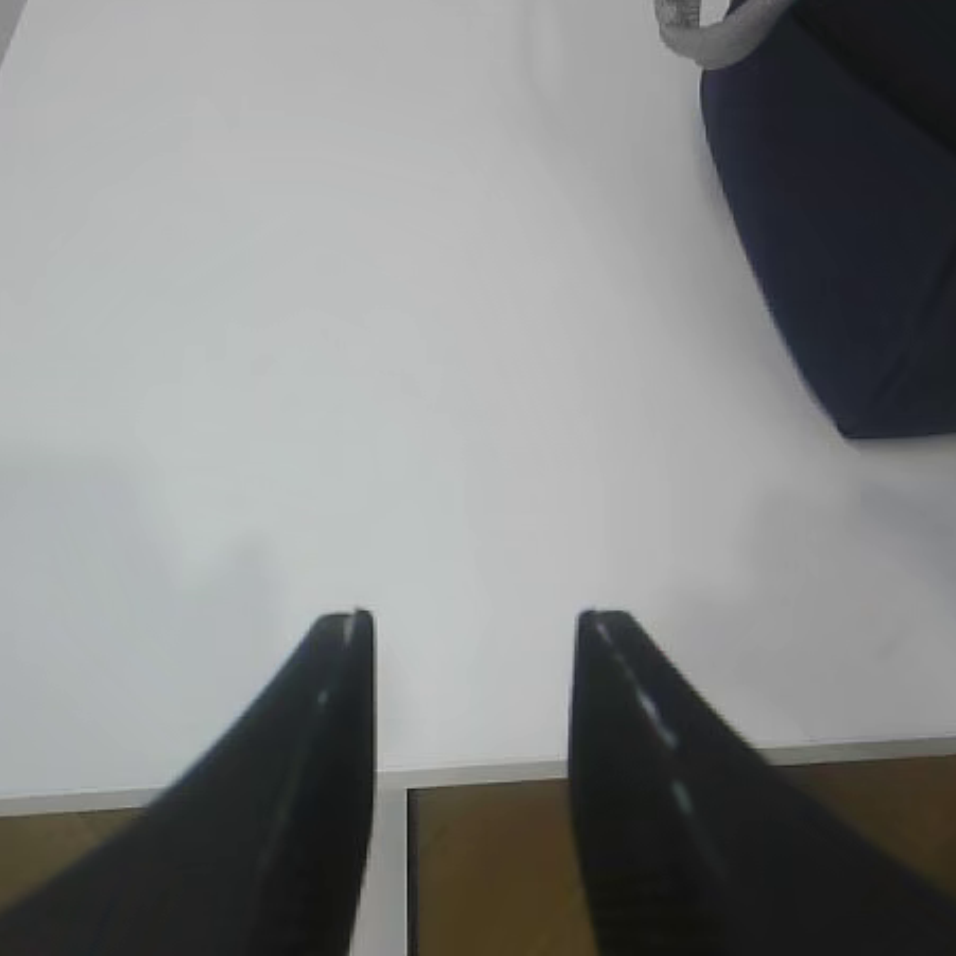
How far is it, along the gripper's heading, from the fingertips to the grey webbing handle?
Answer: approximately 10.9 inches
The grey webbing handle: how far above or below the gripper axis, as the wrist camera sees it?
Answer: 2.4 inches up
quick check: the grey webbing handle left or right of the tool tip
Answer: right
